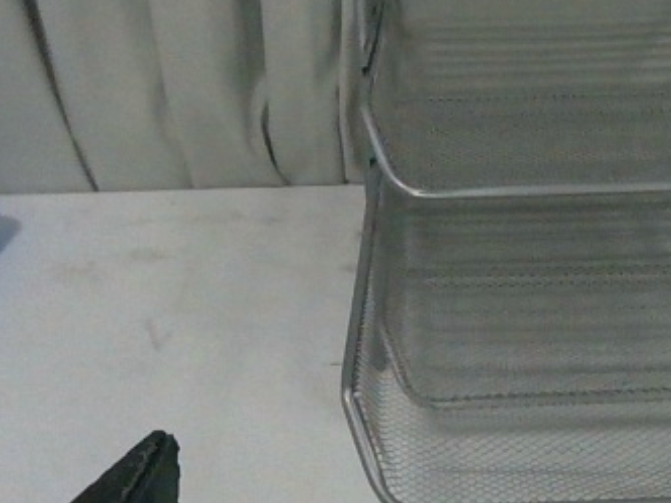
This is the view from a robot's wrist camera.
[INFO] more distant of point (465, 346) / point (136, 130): point (136, 130)
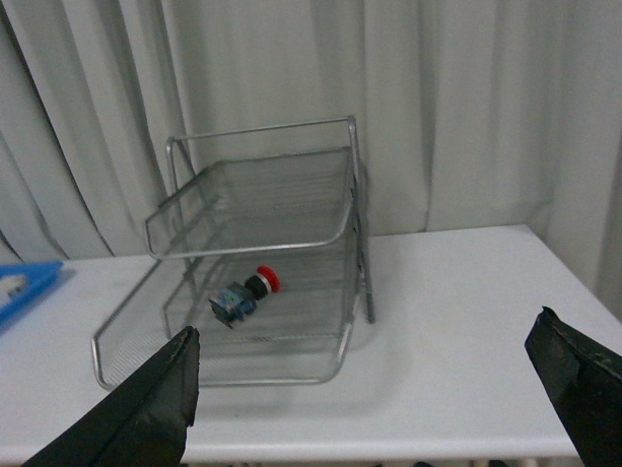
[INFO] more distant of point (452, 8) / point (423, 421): point (452, 8)
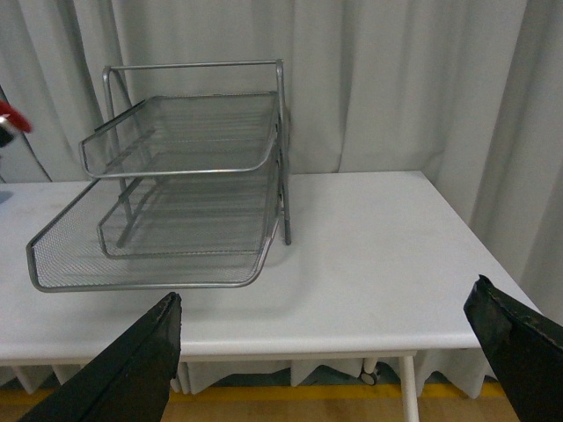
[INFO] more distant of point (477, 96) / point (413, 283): point (477, 96)
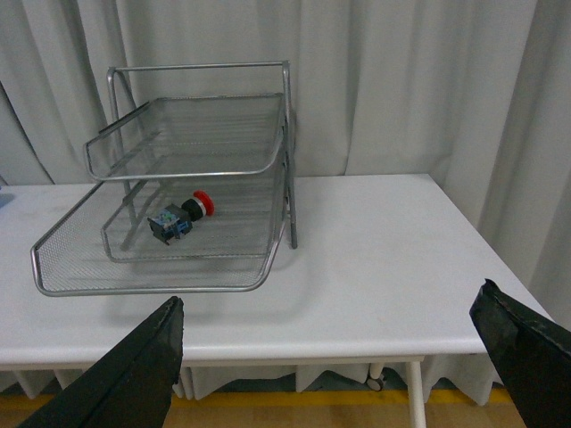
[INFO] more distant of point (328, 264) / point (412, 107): point (412, 107)
